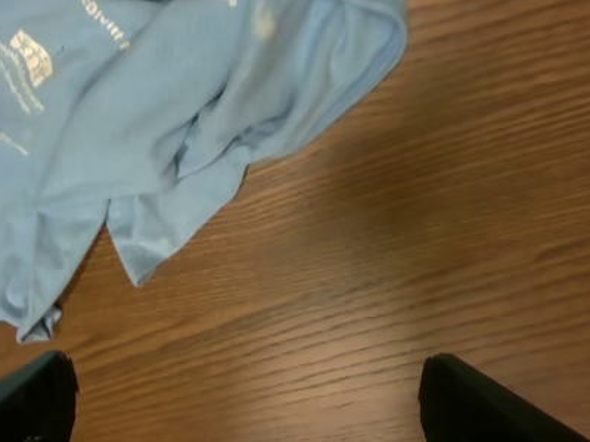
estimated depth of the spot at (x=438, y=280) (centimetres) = 31.0
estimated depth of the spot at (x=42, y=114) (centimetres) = 30.5
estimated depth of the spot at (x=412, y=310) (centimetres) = 31.7
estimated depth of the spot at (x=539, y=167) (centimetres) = 28.5
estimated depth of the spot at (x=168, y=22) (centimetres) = 28.0
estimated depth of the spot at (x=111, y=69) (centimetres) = 29.2
